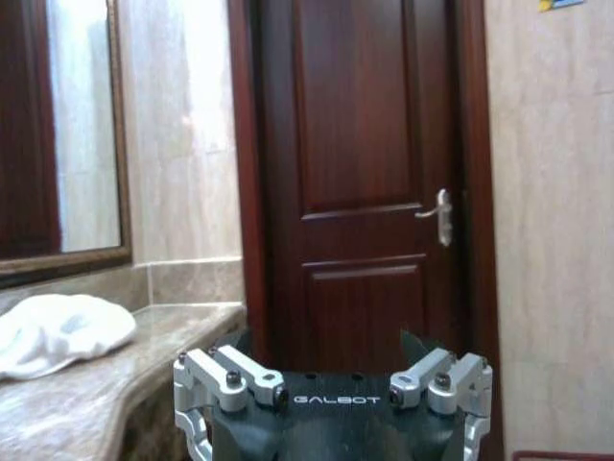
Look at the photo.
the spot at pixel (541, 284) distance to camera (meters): 0.985
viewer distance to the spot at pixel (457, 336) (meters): 1.102
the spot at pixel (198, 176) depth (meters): 1.158
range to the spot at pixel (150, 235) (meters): 1.185
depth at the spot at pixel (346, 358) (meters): 1.191
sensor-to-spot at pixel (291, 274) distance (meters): 1.211
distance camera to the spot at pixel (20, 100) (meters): 1.364
